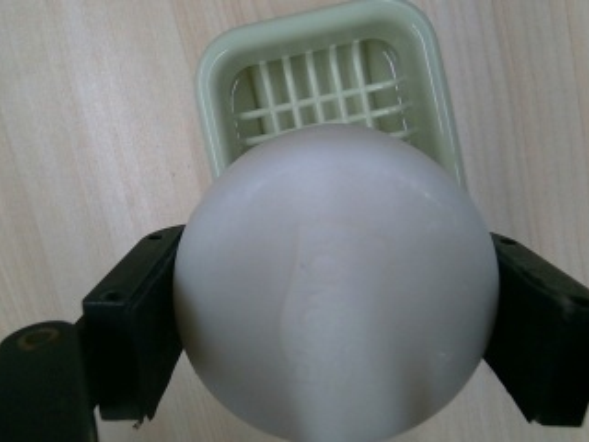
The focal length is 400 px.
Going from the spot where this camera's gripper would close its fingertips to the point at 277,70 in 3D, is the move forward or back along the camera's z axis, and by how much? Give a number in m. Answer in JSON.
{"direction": "forward", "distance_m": 0.035}

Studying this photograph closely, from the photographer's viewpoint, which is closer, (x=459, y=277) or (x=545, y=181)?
(x=459, y=277)

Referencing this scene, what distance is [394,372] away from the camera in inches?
2.83

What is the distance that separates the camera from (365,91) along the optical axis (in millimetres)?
150

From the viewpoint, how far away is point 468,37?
16.6 cm

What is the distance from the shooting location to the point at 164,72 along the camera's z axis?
6.46 inches

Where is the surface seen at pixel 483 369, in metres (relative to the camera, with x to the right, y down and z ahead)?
(0.086, 0.067, 0.183)

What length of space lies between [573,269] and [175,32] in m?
0.199

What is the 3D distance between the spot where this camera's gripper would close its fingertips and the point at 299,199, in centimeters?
4.6

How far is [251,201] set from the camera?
6.9 centimetres

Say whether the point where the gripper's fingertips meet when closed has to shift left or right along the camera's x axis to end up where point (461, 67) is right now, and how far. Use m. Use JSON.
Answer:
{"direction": "right", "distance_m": 0.063}

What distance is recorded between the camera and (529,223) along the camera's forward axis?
0.175 meters

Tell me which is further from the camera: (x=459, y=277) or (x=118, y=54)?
(x=118, y=54)

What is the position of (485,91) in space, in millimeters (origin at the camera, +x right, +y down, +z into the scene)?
(80, -54, 168)

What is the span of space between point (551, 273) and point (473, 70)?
121 mm

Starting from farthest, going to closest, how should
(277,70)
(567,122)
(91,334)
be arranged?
(567,122) → (277,70) → (91,334)

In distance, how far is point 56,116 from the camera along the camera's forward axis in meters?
0.165

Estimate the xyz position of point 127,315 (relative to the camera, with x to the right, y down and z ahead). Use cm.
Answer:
(-2.7, 1.5, 6.4)

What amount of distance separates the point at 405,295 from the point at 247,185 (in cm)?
3.4

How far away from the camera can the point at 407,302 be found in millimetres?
70

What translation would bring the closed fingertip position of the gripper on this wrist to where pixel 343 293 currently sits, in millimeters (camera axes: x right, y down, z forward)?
(2, 6, -43)

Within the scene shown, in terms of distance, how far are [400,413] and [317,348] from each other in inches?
0.79

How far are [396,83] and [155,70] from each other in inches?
3.83

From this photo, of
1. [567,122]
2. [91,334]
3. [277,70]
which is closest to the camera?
[91,334]

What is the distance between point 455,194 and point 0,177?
18.1 cm

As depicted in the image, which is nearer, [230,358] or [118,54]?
[230,358]

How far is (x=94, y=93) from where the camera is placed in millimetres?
164
